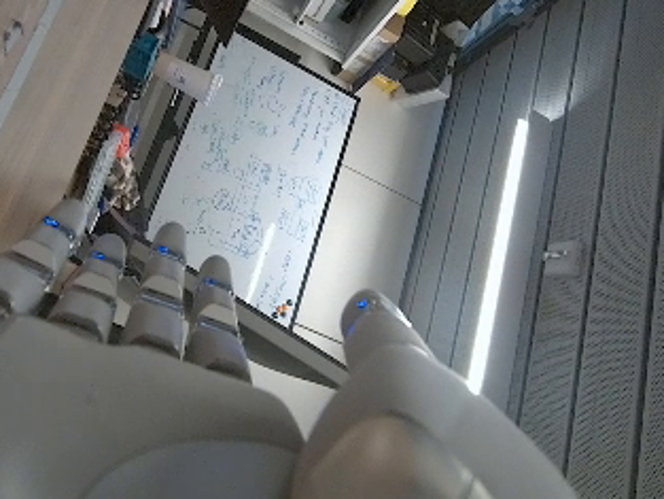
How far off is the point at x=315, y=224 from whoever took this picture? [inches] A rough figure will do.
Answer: Approx. 90 inches.
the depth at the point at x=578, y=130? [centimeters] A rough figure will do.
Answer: Approx. 201 centimeters.
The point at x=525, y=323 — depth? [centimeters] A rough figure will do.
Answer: Approx. 193 centimeters.
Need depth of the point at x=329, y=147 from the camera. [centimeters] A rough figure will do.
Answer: Approx. 238 centimeters.
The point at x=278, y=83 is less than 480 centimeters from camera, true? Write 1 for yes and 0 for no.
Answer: 1
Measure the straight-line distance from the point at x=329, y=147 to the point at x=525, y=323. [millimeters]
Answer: Approx. 1114 millimeters.
